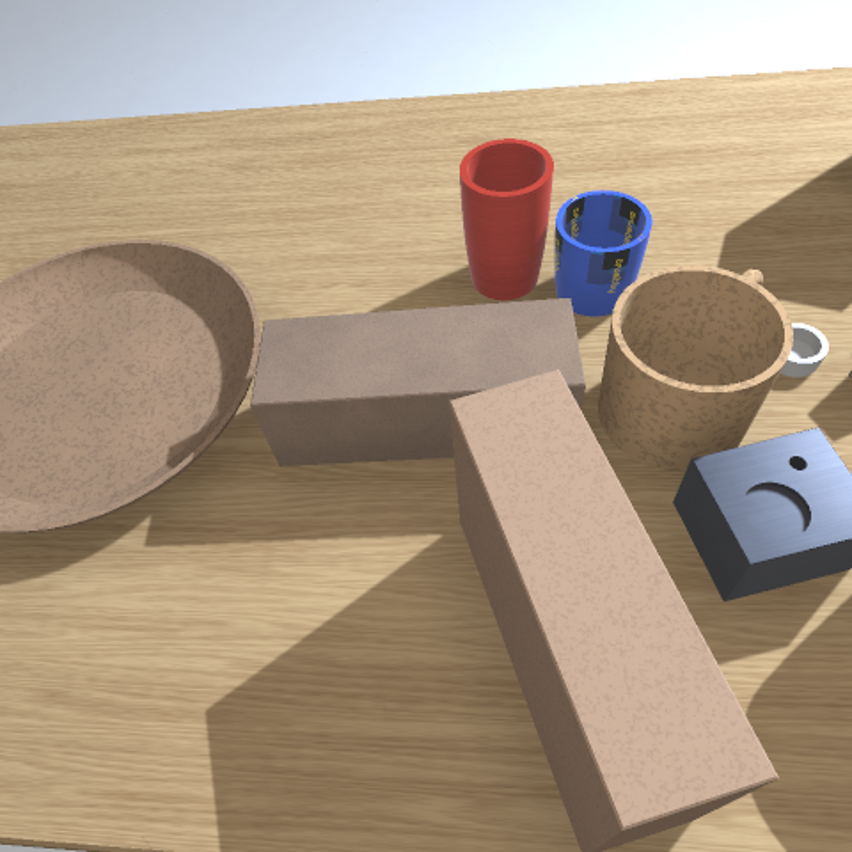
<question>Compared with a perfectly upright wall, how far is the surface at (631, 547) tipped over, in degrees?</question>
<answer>90</answer>
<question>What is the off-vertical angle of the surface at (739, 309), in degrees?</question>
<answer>1</answer>
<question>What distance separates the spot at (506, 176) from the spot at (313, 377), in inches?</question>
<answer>7.7</answer>
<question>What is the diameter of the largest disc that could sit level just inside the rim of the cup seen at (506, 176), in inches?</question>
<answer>1.9</answer>
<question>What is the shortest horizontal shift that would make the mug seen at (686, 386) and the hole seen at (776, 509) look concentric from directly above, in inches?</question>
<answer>3.7</answer>
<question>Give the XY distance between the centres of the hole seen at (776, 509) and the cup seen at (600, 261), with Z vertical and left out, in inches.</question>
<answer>8.0</answer>
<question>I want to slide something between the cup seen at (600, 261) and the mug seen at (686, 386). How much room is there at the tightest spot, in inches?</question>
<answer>1.5</answer>
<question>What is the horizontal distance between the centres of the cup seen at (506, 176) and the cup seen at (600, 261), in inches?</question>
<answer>2.4</answer>
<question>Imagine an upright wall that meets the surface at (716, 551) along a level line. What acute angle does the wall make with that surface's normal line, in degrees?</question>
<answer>90</answer>
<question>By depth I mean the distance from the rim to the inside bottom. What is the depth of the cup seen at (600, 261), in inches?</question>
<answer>2.1</answer>
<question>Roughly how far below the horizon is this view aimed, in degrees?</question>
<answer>55</answer>
